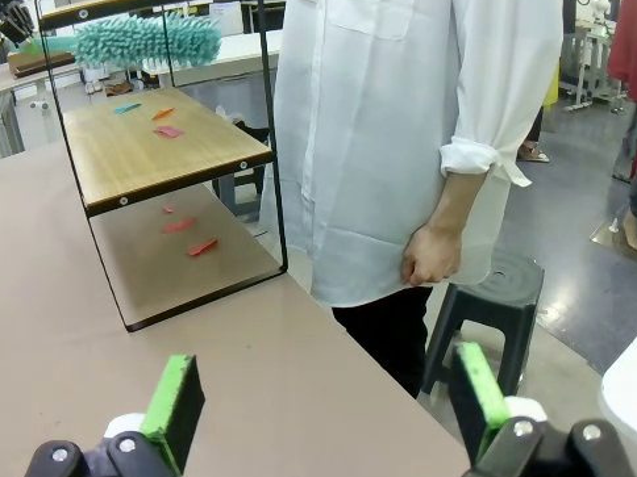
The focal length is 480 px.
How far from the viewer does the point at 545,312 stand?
1.63 metres

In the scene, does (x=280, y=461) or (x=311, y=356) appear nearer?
(x=280, y=461)

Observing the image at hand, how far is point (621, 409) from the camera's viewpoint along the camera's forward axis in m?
0.37

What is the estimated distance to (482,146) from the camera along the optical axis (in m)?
0.58

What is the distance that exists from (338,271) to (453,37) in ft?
1.30

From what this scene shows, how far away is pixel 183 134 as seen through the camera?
555 millimetres

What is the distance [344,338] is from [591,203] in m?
2.33

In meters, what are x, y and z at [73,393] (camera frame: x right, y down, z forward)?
(-0.246, 0.159, 0.416)

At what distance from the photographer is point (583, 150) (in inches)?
113.92

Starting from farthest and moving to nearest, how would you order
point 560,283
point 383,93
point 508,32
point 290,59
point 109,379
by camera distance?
point 560,283, point 290,59, point 383,93, point 508,32, point 109,379

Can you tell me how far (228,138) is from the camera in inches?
20.94

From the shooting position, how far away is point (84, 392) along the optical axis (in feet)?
1.38

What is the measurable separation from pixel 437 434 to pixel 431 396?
1032mm

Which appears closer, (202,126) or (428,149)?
(202,126)

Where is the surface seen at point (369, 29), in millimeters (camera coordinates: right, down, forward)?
(67, -271, 573)

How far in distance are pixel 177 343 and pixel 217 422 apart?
0.12 m

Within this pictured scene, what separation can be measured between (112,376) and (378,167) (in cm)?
44.0

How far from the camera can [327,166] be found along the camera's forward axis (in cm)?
70.5

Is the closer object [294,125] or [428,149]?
[428,149]

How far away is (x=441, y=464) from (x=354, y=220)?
1.385ft

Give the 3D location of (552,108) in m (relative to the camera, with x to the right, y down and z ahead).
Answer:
(2.064, -1.130, 3.715)

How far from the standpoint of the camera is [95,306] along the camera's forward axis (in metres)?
0.53

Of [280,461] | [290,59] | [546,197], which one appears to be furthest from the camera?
[546,197]
